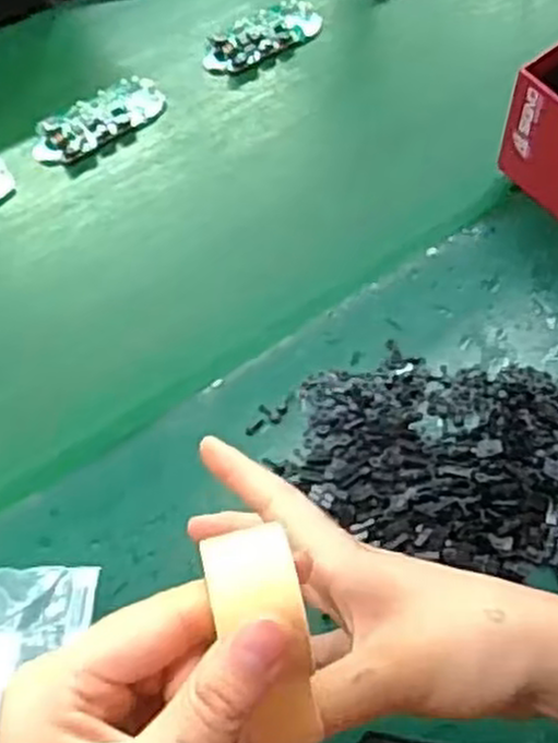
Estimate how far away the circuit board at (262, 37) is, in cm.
65.3
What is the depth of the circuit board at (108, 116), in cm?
60.8
